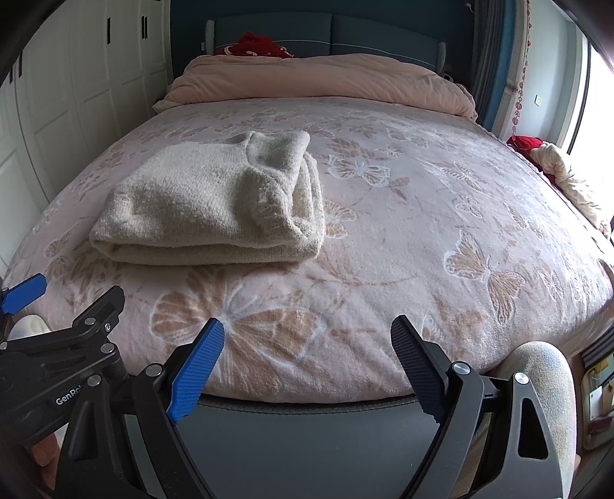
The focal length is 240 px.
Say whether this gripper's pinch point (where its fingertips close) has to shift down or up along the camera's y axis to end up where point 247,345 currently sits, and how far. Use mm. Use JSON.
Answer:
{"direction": "down", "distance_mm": 29}

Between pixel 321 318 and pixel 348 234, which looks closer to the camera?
pixel 321 318

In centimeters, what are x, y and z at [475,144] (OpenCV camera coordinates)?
(61.4, -41.4, 64.4)

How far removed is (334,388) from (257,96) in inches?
40.77

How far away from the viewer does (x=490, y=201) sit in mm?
354

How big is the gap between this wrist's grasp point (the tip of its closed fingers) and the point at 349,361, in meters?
0.062

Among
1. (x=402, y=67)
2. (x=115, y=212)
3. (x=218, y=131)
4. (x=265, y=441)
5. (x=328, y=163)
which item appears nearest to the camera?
(x=265, y=441)

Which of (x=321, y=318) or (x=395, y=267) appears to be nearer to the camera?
(x=321, y=318)

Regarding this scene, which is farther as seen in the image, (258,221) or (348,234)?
(348,234)

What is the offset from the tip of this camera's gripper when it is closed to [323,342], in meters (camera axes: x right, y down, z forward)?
(0.010, 0.027, 0.043)

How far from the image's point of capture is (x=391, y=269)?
216mm

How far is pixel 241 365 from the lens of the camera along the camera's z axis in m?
0.157

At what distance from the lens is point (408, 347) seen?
9.0 centimetres

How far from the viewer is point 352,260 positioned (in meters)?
0.221

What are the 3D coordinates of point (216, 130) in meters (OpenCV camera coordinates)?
(-0.222, -0.310, 0.494)

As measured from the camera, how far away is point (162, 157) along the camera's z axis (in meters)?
0.243

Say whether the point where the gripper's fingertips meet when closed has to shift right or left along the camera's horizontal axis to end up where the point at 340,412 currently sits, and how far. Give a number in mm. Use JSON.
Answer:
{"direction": "right", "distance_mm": 23}

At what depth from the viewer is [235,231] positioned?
0.182 metres

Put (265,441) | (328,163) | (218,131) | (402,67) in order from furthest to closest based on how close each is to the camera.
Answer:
(402,67), (218,131), (328,163), (265,441)

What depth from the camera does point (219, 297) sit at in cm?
18.9

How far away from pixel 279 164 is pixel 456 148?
2.027 ft

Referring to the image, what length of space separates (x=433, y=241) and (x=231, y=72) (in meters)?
1.052

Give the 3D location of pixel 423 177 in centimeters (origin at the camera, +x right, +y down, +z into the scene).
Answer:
(20.2, -14.1, 36.9)

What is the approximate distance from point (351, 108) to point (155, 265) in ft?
2.675

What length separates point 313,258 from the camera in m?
0.220

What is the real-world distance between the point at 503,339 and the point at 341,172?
31.2 cm

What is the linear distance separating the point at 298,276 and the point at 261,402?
110 mm
